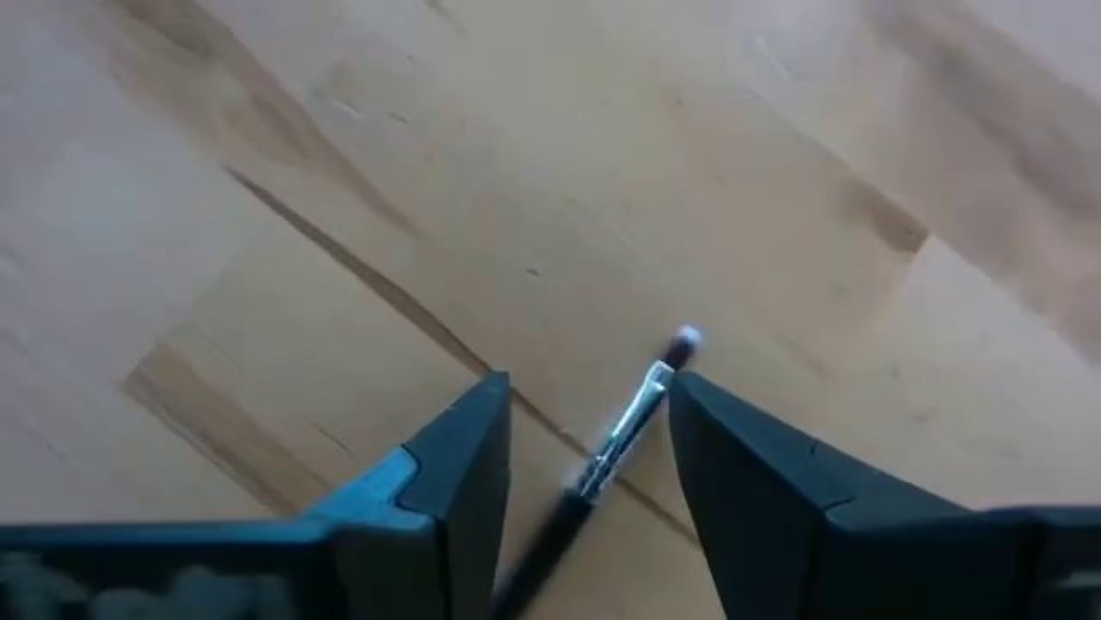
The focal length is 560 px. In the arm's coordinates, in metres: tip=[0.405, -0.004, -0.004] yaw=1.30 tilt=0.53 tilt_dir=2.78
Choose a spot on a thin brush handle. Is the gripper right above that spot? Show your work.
Thin brush handle: at (572, 514)
Spot straight below the gripper: (599, 399)
Offset right in the picture ≈ -0.006 m
Offset up in the picture ≈ -0.021 m
Picture right, in the arm's axes = (cos(yaw), sin(yaw)) = (cos(1.30), sin(1.30)) = (0.267, 0.964)
Picture up, in the arm's axes = (-sin(yaw), cos(yaw)) = (-0.964, 0.267)
Move = offset right × picture right + offset up × picture up = -0.006 × (0.267, 0.964) + (-0.021) × (-0.964, 0.267) = (0.019, -0.011) m
Goal = tip + move = (0.405, -0.004) + (0.019, -0.011) = (0.424, -0.015) m
Length of the move = √(0.019² + (-0.011)²) = 0.022 m
Lined up (within 0.02 m)? 0.022 ≥ 0.02, so no
